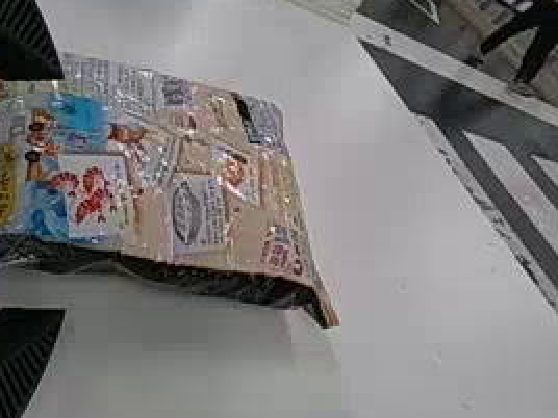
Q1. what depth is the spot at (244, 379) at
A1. ~0.237 m

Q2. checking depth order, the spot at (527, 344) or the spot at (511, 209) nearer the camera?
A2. the spot at (527, 344)

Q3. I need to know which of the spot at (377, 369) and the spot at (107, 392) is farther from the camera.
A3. the spot at (377, 369)

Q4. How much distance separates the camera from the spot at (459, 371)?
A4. ~0.341 m

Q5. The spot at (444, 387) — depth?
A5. ~0.321 m

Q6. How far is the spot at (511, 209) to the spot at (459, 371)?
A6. ~2.848 m

